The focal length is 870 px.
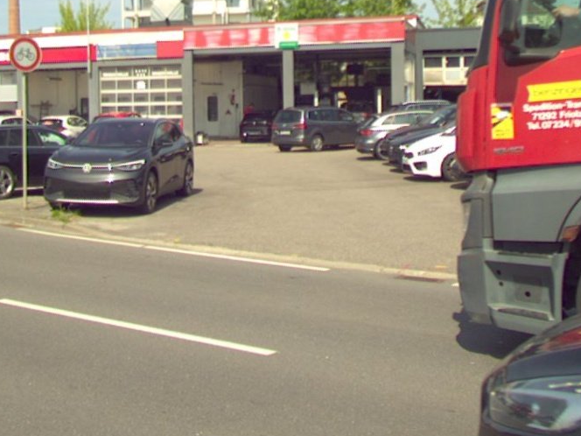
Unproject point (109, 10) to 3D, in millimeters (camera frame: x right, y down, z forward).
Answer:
(-13148, -14623, 61361)

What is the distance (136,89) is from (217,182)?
2400cm

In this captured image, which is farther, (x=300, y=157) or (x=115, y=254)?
(x=300, y=157)

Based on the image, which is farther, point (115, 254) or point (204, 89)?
point (204, 89)

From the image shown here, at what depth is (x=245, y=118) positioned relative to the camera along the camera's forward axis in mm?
41690

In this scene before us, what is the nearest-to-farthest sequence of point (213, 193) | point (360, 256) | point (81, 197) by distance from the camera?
point (360, 256)
point (81, 197)
point (213, 193)

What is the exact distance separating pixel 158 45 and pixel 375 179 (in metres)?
19.2

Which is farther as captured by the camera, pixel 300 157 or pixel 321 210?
pixel 300 157

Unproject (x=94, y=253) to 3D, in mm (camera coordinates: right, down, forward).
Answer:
(-2524, 452, 11136)

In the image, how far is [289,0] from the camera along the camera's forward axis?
5701 centimetres

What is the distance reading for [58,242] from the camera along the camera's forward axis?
12207mm

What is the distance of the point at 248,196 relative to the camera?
1831 cm

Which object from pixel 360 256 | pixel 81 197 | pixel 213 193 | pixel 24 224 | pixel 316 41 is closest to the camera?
pixel 360 256

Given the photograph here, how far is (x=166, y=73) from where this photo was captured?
145ft

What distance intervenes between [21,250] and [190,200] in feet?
21.4

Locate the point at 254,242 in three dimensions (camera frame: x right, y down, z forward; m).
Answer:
(-0.52, 0.32, 12.09)

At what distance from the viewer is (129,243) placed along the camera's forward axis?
12245 millimetres

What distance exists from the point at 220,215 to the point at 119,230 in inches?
84.5

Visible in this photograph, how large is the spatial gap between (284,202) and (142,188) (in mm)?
3121

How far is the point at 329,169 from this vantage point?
83.7ft

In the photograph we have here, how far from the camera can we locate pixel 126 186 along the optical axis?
14359mm

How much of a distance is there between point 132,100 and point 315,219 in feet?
86.1

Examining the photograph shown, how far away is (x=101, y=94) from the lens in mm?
39180
